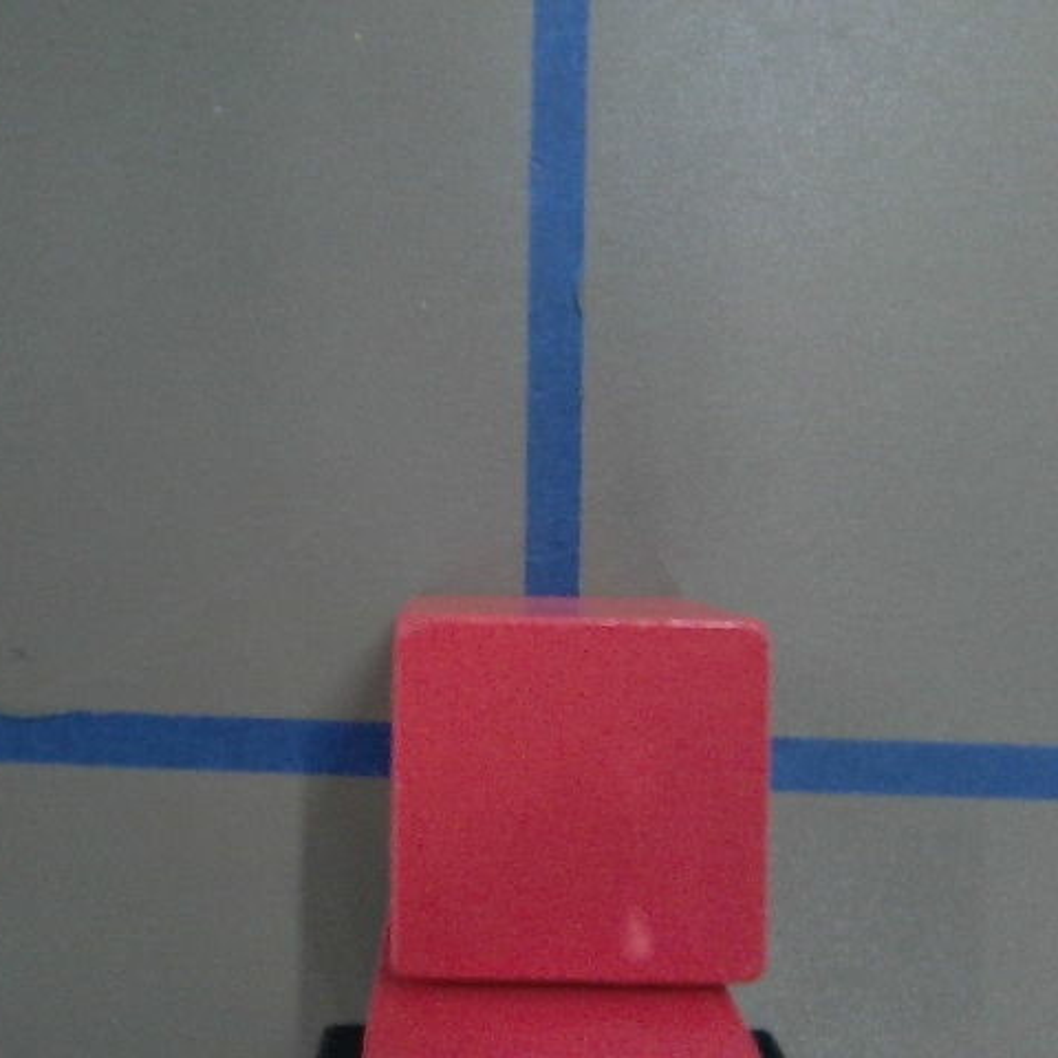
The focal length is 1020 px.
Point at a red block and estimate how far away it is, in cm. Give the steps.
Location: (549, 1021)
Edges: (371, 1015), (739, 1015)
Apparent size = 739 − 371 = 368 px
Physical size ≈ 5.1 cm
Depth = focal length × physical size ÷ apparent size = 1020 × 5.1 ÷ 368 = 14.1 cm
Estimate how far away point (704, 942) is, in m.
0.139
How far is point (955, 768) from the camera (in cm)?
18.7
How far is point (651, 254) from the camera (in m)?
0.187
